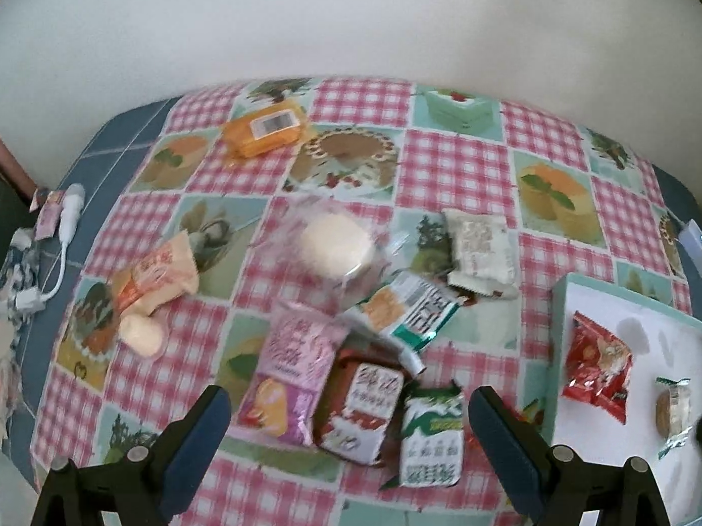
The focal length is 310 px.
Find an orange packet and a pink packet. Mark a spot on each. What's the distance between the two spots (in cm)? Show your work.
Orange packet: at (165, 274), depth ≈ 23.3 cm
Pink packet: at (302, 343), depth ≈ 20.4 cm
Gap in the image plane ≈ 13.7 cm
Depth gap = 23.3 − 20.4 = 2.9 cm
Distance = √(gap in the image plane² + depth gap²) = √(13.7² + 2.9²) = 14.0 cm
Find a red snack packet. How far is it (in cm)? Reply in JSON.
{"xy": [600, 361], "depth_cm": 17.6}
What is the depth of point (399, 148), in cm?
31.1
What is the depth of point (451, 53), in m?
0.302
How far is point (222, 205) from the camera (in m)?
0.304
